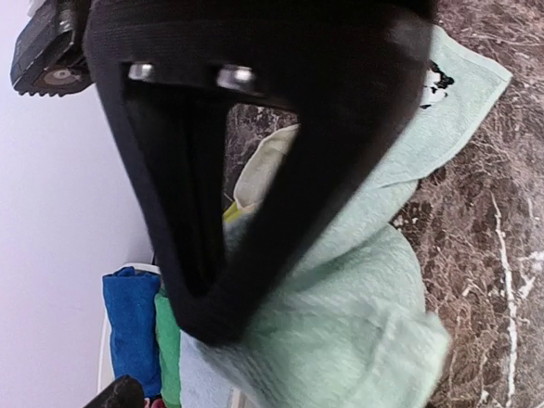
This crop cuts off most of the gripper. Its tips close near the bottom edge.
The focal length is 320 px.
Q: How far is the blue cloth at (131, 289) displaced sideways from the gripper fingers? Round it.
A: left: 0.14 m
Q: how much to nudge the hand left or right for the towel at (166, 328)
Round it.
A: left: 0.09 m
Q: Robot, how far forward along the approach axis is the blue cloth from your fingertips? Round it.
A: about 0.21 m
